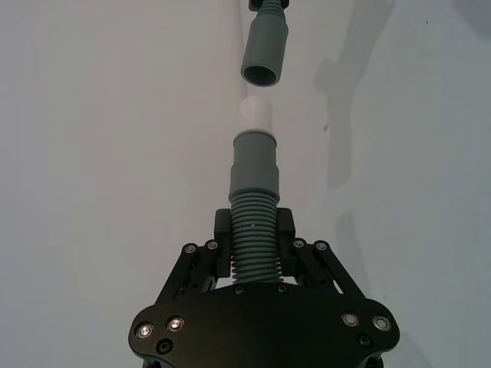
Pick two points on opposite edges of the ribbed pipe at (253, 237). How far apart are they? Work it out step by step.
Physical span ≈ 2.2 cm
Edges: (233, 238), (276, 236)
Span in the image = √((276 - 233)² + (238 - 236)²) = 43 px
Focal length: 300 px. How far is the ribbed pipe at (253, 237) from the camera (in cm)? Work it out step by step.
Distance from the camera = focal length × physical span / span in the image = 300 × 2.2 / 43 = 15.3 cm
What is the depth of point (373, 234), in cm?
19.1
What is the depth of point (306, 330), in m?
0.10
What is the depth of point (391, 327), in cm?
9.9
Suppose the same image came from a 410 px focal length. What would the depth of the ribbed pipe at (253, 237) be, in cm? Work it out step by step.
Distance from the camera = focal length × physical span / span in the image = 410 × 2.2 / 43 = 21.0 cm
